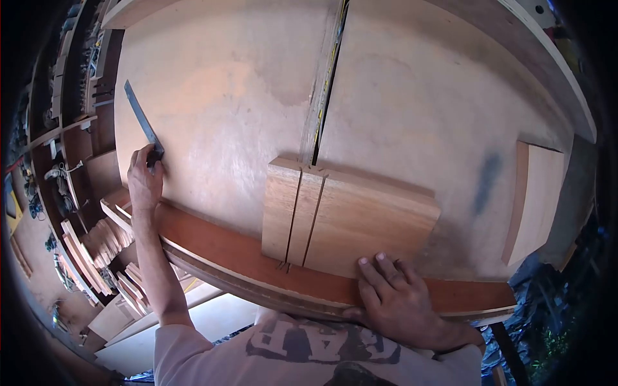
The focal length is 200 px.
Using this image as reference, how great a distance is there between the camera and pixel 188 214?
388mm

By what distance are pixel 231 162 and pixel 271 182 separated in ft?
0.312

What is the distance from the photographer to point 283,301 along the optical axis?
275mm

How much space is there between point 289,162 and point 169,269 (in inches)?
12.51

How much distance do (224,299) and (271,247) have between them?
66.90 inches

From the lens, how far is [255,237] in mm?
368

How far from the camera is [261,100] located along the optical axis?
0.261 meters

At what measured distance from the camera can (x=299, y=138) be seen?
0.274 meters

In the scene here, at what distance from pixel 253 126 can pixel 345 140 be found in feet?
0.449

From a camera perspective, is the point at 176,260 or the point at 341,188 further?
the point at 176,260

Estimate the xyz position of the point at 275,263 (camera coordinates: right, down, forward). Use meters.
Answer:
(-0.059, 0.128, 0.324)

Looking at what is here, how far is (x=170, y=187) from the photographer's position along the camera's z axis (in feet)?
1.198

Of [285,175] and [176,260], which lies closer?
[285,175]

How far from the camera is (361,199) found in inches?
10.05

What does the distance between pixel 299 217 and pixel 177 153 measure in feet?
0.895

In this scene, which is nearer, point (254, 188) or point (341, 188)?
point (341, 188)

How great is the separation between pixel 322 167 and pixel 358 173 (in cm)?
5.2

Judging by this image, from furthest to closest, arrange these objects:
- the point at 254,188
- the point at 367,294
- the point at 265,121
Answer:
1. the point at 254,188
2. the point at 265,121
3. the point at 367,294

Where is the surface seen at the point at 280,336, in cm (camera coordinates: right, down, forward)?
(-3.8, 19.4, 20.5)

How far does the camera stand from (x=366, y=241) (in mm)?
282

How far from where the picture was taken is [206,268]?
11.46 inches

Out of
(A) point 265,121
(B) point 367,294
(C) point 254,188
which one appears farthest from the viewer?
(C) point 254,188

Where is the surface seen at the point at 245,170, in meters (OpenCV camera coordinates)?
(-0.104, -0.030, 0.312)
